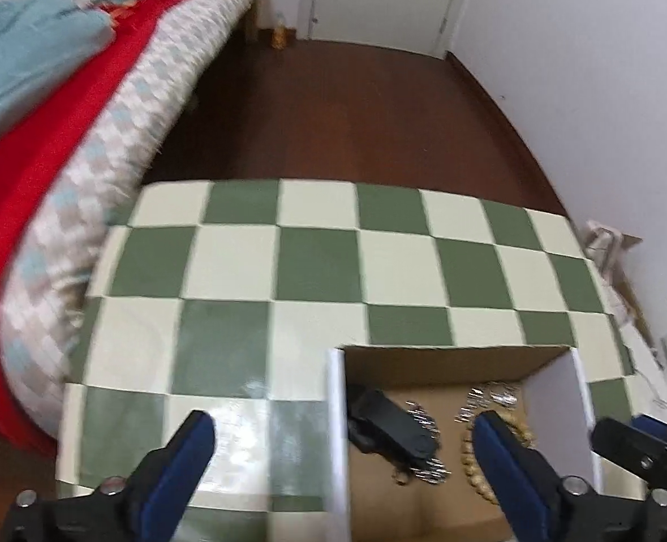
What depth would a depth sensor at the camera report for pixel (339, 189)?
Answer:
Roughly 36 cm.
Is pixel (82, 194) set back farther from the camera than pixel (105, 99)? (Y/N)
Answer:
N
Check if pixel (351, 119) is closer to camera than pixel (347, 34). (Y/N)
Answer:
Y
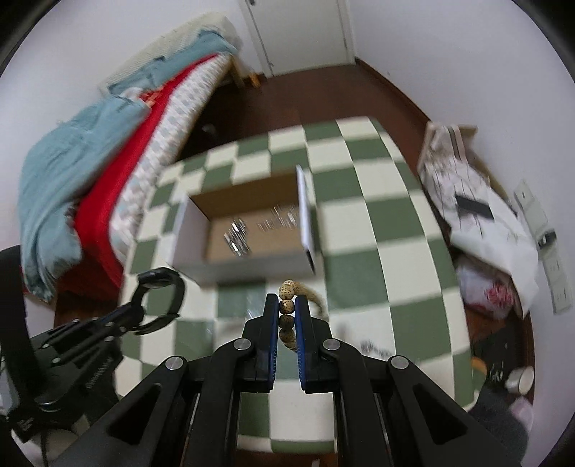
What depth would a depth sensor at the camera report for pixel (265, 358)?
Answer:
Roughly 7 cm.
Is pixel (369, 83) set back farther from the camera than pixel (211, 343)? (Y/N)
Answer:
Y
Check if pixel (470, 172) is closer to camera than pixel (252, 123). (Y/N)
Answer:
Y
